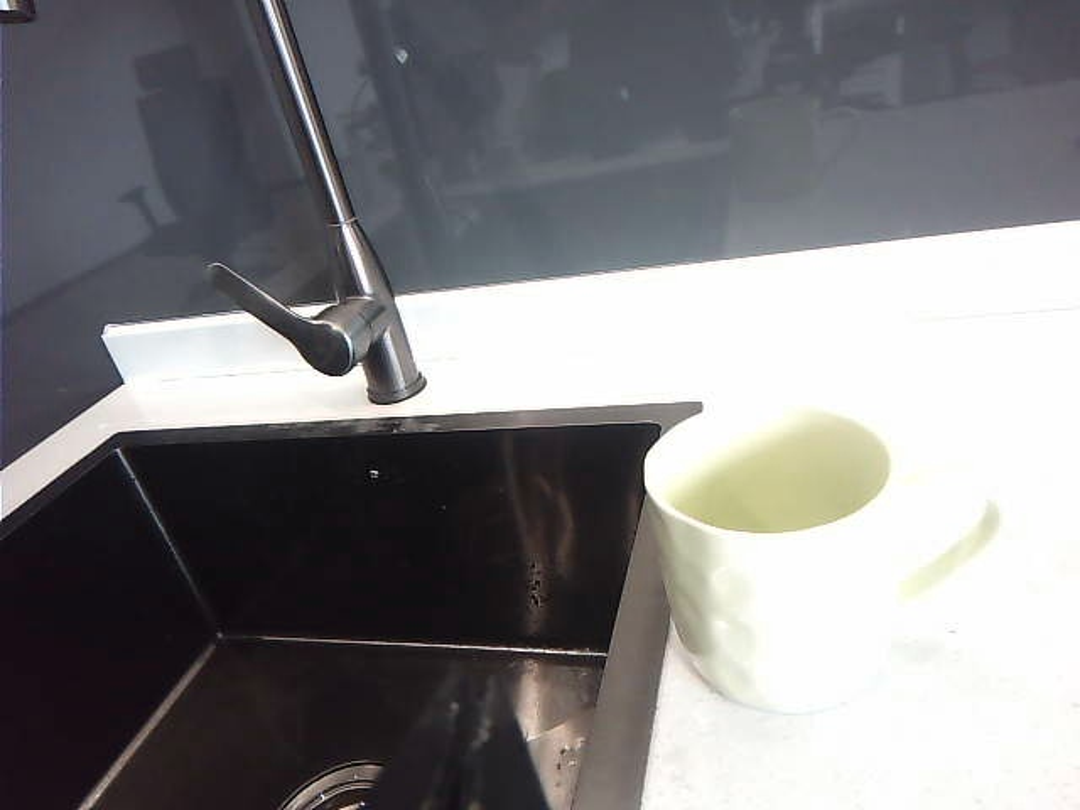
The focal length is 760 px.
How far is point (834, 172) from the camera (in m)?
0.541
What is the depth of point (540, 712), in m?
0.546
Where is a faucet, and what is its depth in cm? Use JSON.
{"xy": [358, 329], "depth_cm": 54.6}
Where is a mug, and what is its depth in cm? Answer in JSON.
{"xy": [760, 481], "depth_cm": 31.5}
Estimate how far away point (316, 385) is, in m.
0.673
